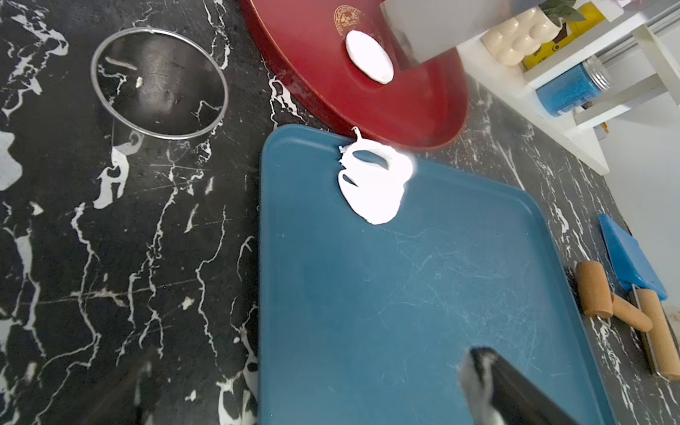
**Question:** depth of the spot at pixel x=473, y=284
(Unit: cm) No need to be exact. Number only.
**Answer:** 32

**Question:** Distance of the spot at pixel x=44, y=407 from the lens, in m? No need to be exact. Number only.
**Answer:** 0.14

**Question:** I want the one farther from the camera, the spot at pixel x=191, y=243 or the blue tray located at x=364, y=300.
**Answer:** blue tray located at x=364, y=300

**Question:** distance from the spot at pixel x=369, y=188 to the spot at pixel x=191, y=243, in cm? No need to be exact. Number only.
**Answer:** 15

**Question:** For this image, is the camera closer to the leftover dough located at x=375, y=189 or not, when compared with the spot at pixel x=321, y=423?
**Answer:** No

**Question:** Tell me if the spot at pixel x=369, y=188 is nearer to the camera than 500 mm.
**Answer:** Yes

